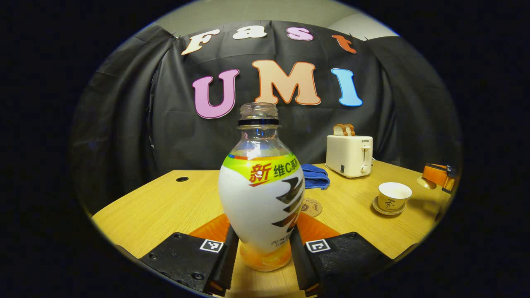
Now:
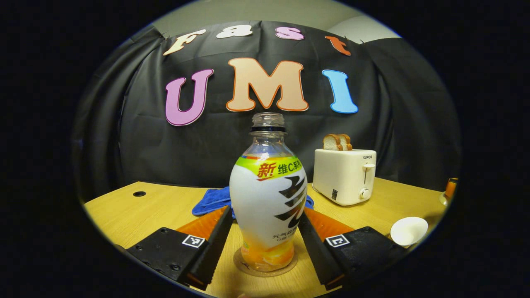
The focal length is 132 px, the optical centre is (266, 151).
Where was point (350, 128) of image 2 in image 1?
[356, 119]
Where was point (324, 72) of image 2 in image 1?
[332, 70]
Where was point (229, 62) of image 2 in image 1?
[253, 63]
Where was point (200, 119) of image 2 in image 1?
[231, 112]
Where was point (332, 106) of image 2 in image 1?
[340, 100]
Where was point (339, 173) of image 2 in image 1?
[344, 153]
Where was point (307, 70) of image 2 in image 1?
[318, 69]
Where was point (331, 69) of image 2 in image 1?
[338, 67]
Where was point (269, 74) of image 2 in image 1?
[287, 74]
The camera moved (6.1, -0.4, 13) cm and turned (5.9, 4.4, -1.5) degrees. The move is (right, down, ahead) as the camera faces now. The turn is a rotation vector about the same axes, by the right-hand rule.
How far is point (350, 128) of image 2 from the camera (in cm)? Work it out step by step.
Match in image 1: (356, 119)
Lens distortion: too large to triangulate
Depth by eye ≈ 57.7 cm
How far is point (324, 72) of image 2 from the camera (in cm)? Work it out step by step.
Match in image 1: (332, 70)
Lens distortion: too large to triangulate
Depth by eye ≈ 53.7 cm
